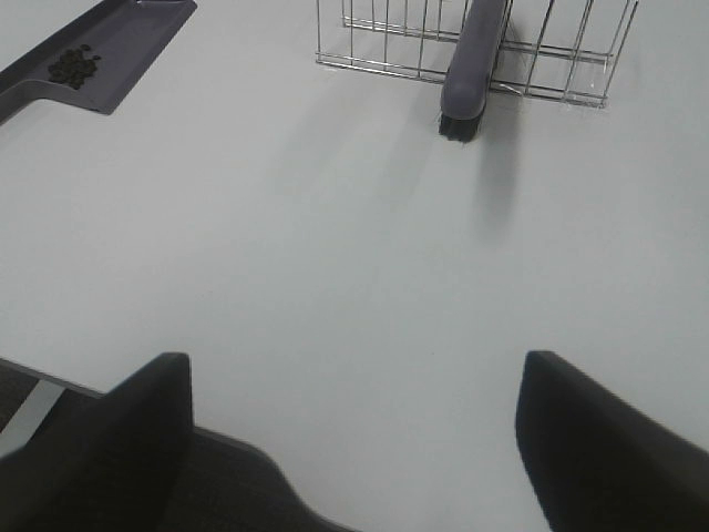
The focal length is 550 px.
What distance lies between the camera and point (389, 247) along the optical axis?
1.450 ft

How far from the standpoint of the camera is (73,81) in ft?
1.914

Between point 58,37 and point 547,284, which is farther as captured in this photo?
point 58,37

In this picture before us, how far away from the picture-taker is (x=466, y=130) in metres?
0.530

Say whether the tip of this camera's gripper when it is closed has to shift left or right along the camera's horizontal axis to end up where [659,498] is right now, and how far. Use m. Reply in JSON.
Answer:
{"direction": "right", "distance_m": 0.039}

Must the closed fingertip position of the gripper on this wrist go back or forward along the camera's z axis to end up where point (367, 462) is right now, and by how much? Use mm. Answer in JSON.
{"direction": "forward", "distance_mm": 218}

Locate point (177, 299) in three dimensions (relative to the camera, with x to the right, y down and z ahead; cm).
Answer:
(-13.2, 3.9, 41.4)

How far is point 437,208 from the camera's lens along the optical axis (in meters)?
0.467

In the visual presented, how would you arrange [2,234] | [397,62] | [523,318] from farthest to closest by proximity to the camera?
[397,62]
[2,234]
[523,318]

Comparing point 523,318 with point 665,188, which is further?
point 665,188

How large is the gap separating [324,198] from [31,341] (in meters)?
0.243

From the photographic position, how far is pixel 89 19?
2.137 ft

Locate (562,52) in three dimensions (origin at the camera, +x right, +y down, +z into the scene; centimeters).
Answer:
(22.5, -21.1, 60.6)

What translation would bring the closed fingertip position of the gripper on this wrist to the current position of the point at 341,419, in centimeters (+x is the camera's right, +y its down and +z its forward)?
(-0.8, 7.9, 23.5)

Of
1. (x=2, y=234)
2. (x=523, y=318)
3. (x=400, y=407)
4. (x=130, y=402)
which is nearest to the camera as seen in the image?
(x=130, y=402)

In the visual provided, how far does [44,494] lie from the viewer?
6.7 cm

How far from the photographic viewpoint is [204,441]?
34.8 centimetres

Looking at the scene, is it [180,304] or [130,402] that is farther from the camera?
[180,304]

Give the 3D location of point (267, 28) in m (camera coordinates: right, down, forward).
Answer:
(-0.101, -0.253, 0.645)

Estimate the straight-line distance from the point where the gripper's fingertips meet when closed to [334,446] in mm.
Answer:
243

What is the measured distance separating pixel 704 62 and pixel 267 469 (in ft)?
1.950

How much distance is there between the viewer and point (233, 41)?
2.059ft

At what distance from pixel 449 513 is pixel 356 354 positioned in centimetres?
11.4

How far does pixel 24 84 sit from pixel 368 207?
386mm

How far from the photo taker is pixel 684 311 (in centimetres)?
40.2

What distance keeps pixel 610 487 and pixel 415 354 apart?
30.1cm

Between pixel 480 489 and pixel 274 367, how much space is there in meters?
0.151
